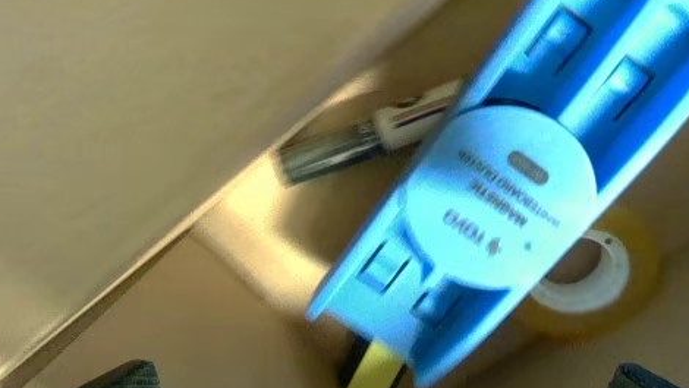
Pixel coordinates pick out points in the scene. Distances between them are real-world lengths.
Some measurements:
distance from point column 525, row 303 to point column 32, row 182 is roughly 16 centimeters
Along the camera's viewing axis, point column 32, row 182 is 10 centimeters out.
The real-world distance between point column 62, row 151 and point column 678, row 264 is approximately 19 centimeters.
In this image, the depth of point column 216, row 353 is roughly 16 centimeters.
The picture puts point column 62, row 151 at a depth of 9 centimeters.
